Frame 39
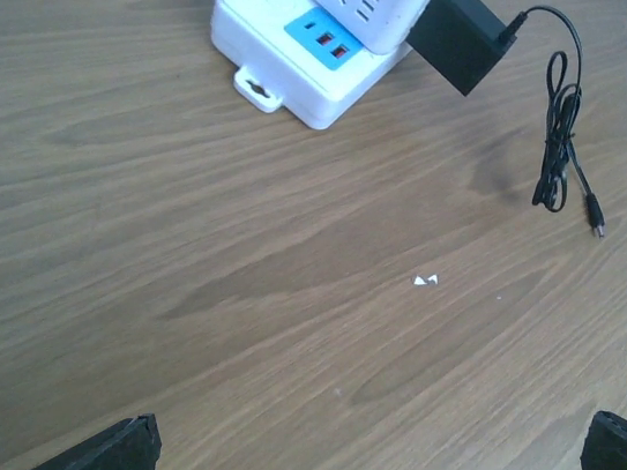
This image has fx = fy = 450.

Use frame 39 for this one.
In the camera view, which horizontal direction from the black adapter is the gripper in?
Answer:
Left
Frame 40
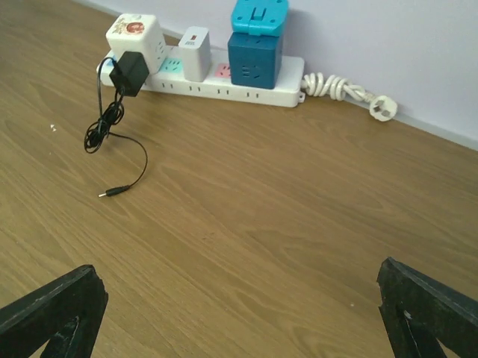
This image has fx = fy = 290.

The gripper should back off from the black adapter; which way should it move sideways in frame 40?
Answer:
Right
